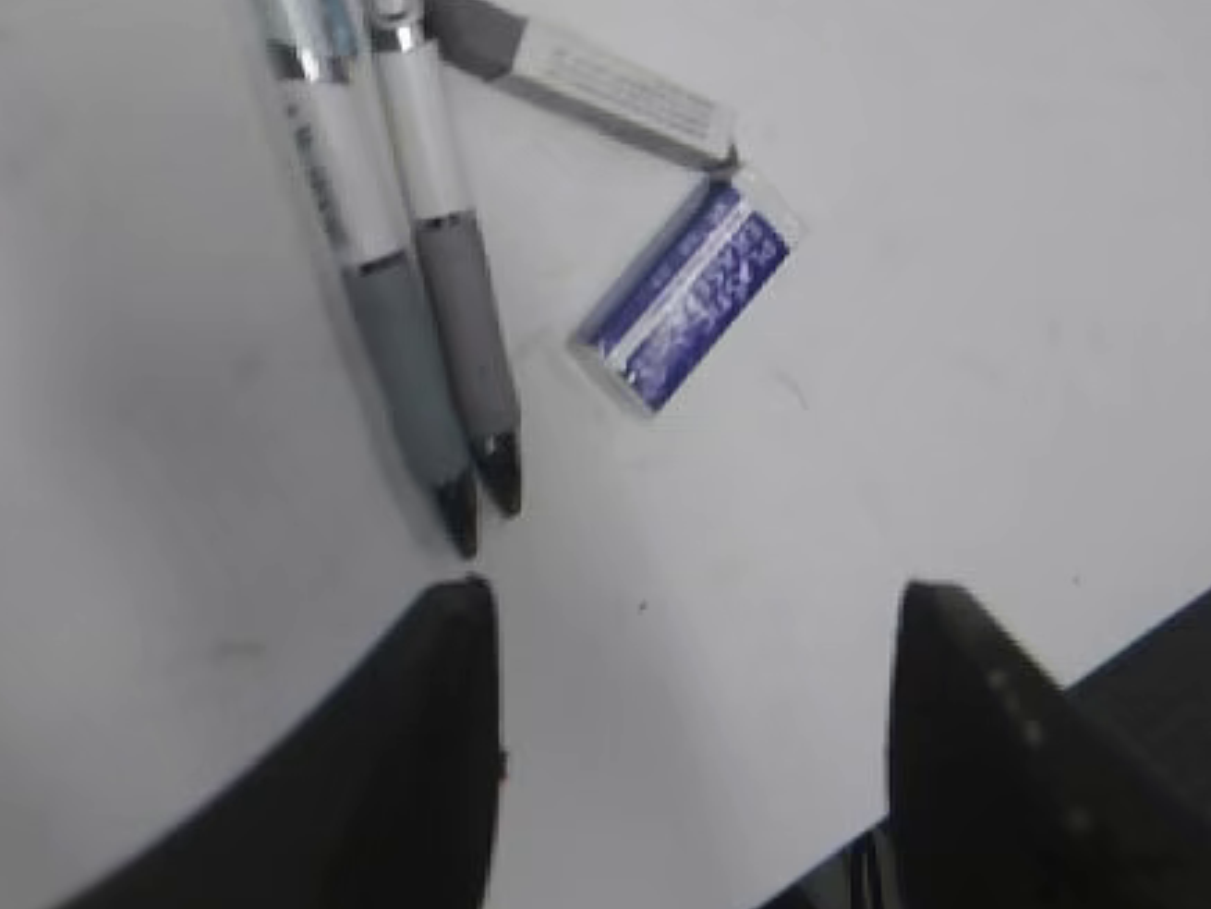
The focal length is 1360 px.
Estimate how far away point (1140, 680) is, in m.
0.313
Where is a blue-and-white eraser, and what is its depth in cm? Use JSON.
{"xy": [730, 239], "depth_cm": 25.4}
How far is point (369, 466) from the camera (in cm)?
23.4
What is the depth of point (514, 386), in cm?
24.7
